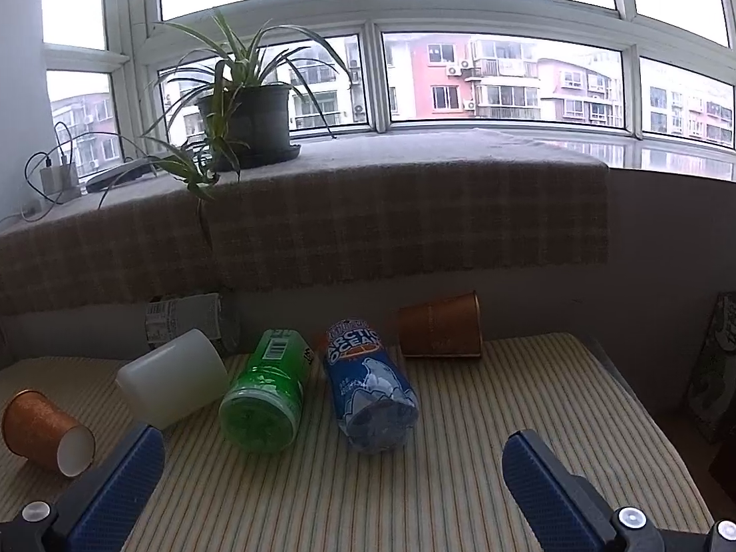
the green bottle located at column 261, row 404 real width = 6 cm
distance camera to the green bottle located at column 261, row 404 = 31 cm
